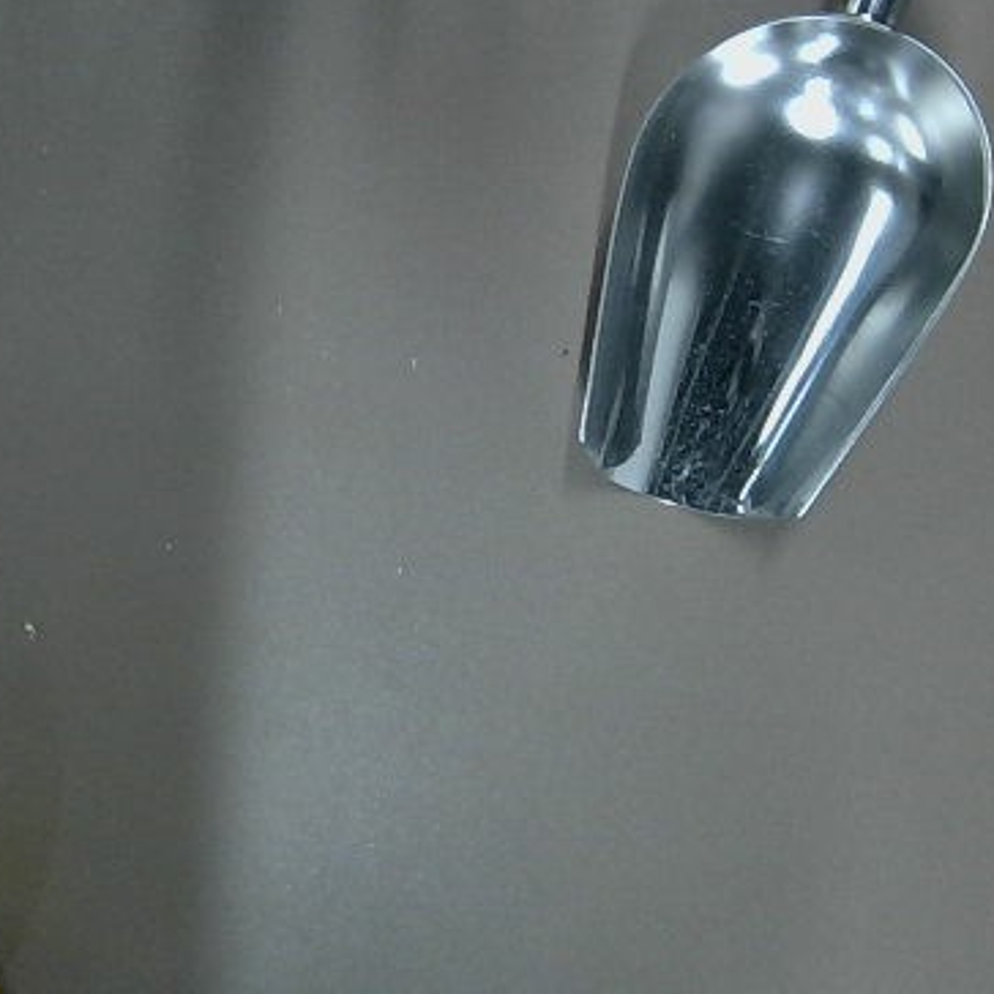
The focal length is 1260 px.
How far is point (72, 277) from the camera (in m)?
0.376
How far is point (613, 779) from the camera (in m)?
0.393
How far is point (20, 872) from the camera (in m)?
0.391
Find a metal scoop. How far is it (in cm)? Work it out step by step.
Position in the image: (806, 189)
Opposite edges: (742, 33), (989, 185)
Size in pixels = √((989 − 742)² + (185 − 33)²) = 290 px
Real size ≈ 7.7 cm
Distance = focal length × real size ÷ size in pixels = 1260 × 7.7 ÷ 290 = 33.5 cm
